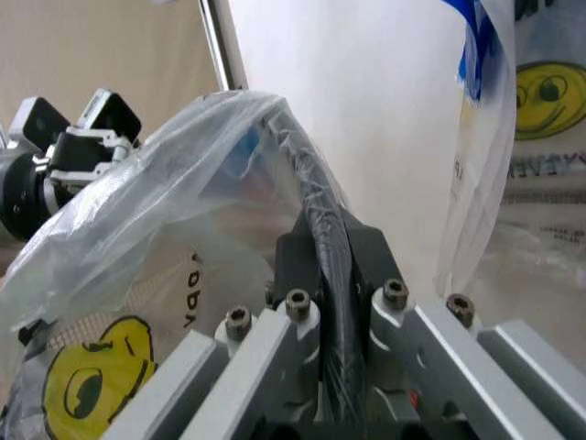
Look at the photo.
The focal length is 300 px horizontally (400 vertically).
Prompt: Tell which is farther away: point <526, 221> or point <87, 166>.
Response: Point <526, 221>.

Prompt: Tell which is farther away: point <469, 236> or point <70, 25>.
Response: Point <70, 25>.

Prompt: Tell which is farther away: point <338, 151> or point <276, 122>.
Response: Point <338, 151>.

